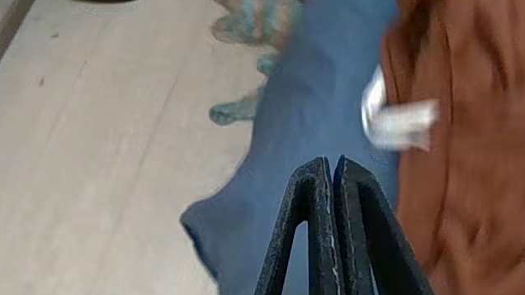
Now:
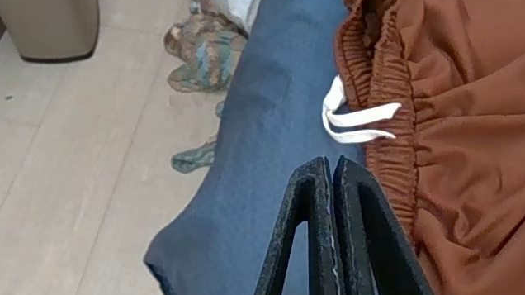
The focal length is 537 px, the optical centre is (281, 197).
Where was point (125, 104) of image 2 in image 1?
[168, 51]
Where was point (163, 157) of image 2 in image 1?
[202, 107]
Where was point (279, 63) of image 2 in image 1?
[325, 51]
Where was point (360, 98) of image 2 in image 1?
[400, 97]
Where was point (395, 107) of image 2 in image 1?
[433, 104]
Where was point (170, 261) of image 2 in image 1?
[206, 230]
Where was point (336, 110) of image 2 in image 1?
[375, 105]
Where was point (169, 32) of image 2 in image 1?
out of view
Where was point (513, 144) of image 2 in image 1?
out of view
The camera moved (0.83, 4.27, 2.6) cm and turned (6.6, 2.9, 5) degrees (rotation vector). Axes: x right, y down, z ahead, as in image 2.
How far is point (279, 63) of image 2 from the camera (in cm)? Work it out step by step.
Match in image 1: (325, 51)
Lens distortion: small
Without the rotation = (325, 51) rotated by (-6.6, -2.9, -5) degrees = (287, 114)
Shift in y = 114 - 63 = 51 px
Pixels from centre = 114 - 197 = -83 px
Depth = (focal length * move down - pixels from centre * move ahead) / shift = (537 * 4.27 - (-83) * 2.6) / 51 = (2292.99 - (-215.8)) / 51 = 2508.79 / 51 = 49.2 cm
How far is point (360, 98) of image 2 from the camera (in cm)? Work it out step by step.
Match in image 1: (400, 97)
Lens distortion: small
Without the rotation = (400, 97) rotated by (-6.6, -2.9, -5) degrees = (364, 152)
Shift in y = 152 - 98 = 54 px
Pixels from centre = 152 - 197 = -45 px
Depth = (focal length * move down - pixels from centre * move ahead) / shift = (537 * 4.27 - (-45) * 2.6) / 54 = (2292.99 - (-117)) / 54 = 2409.99 / 54 = 44.6 cm
